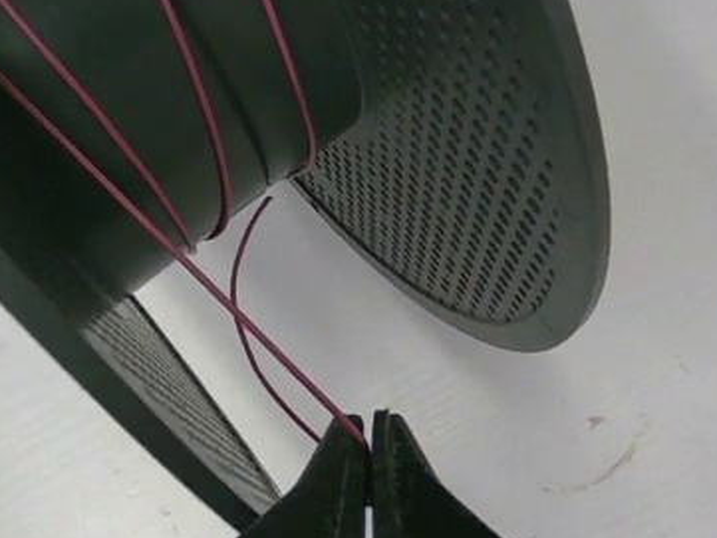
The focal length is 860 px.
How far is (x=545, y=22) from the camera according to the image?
97mm

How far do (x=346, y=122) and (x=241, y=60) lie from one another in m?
0.028

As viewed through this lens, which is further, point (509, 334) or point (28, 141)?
point (509, 334)

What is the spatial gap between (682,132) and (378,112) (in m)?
0.202

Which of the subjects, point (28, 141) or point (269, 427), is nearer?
point (28, 141)

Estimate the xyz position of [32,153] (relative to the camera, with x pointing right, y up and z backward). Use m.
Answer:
(-0.050, 0.017, -0.134)

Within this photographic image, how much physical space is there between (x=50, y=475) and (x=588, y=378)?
20.0 centimetres

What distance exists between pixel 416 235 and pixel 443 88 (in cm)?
5.4

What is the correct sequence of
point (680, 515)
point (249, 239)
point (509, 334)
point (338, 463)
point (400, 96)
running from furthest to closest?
point (249, 239), point (680, 515), point (509, 334), point (400, 96), point (338, 463)

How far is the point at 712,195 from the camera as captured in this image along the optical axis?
31.2 centimetres

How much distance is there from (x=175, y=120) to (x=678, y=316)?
21.9 cm

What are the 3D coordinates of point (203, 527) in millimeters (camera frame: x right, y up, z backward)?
(-56, -93, -304)

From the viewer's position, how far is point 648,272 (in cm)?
30.8

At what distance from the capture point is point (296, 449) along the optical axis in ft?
1.008

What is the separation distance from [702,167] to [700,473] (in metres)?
0.111

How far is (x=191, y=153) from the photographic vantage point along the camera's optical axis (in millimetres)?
148

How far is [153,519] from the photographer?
307 millimetres

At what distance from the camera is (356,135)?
17.1 centimetres

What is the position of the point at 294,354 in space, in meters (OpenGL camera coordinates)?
(-0.023, -0.032, -0.316)

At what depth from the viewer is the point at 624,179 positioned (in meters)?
0.317

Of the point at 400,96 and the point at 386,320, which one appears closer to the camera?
the point at 400,96

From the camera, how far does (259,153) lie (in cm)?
15.8

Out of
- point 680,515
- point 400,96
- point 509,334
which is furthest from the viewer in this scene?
point 680,515
